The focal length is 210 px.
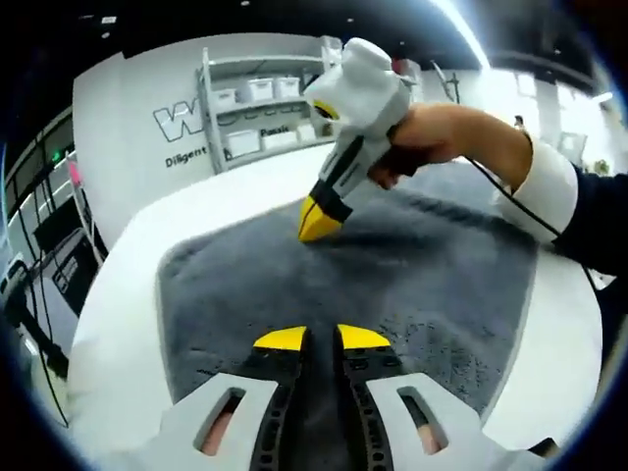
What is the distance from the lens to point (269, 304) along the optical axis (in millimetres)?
149

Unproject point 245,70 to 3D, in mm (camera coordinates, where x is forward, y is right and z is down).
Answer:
(1805, -862, -1980)

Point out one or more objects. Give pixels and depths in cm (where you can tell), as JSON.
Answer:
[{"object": "grey towel", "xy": [392, 265], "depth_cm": 16.8}, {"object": "white table", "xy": [128, 294]}]

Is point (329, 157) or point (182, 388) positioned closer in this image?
point (182, 388)

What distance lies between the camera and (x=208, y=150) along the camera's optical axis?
216.5 centimetres

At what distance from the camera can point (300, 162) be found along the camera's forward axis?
70.6 centimetres

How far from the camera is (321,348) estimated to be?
0.354 ft

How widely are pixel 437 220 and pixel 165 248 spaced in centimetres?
39.4

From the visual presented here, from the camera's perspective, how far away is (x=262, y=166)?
0.794m

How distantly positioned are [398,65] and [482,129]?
5.411 metres

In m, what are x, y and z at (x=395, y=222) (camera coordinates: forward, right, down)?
(0.227, 0.090, -0.015)

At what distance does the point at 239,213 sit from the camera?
341mm

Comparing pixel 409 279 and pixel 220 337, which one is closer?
pixel 220 337

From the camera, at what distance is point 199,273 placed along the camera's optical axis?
0.187 meters

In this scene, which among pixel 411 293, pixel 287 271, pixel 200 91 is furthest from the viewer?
pixel 200 91

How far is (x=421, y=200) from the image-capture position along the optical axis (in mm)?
258

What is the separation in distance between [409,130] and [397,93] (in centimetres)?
3.3

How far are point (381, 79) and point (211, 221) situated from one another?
13.11 inches
